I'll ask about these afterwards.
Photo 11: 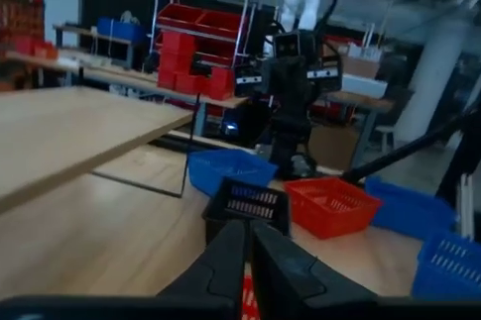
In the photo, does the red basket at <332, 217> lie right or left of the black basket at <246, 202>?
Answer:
Right.
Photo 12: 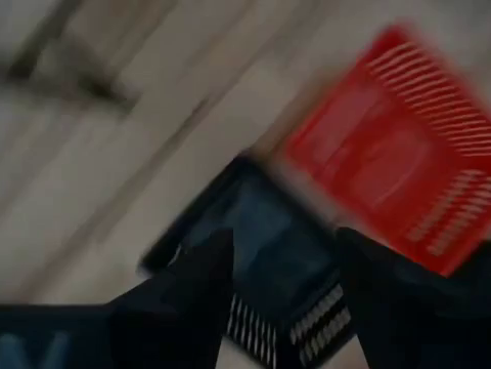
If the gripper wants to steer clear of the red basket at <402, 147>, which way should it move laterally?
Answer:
Left.
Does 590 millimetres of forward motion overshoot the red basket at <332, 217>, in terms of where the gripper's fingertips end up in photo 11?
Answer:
Yes.
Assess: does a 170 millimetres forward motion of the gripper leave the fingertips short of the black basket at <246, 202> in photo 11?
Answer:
Yes.
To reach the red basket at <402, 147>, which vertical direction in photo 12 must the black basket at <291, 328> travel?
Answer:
Up.
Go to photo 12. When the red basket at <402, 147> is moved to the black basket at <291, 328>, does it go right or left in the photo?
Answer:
Left.
